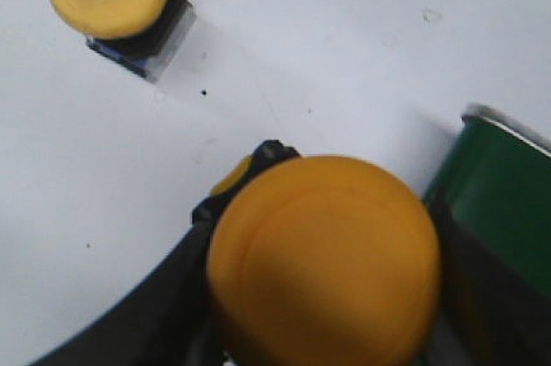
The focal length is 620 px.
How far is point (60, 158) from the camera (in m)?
0.26
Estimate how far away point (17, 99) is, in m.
0.26
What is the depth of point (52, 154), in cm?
26.2
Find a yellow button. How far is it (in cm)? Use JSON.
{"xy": [325, 256], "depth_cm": 10.0}
